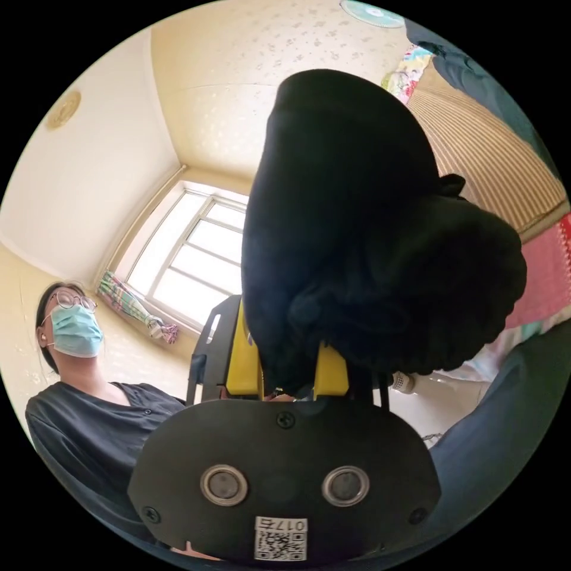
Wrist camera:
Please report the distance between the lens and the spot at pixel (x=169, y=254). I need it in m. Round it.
1.9
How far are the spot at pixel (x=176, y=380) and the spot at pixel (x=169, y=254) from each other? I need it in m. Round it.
1.6
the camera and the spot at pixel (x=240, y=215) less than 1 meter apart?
No.
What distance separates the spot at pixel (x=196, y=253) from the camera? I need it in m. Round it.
2.0
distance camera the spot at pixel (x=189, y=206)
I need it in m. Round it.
2.1
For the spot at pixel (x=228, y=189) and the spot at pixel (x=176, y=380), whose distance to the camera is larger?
spot at pixel (x=228, y=189)
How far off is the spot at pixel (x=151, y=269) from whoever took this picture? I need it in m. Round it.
1.8
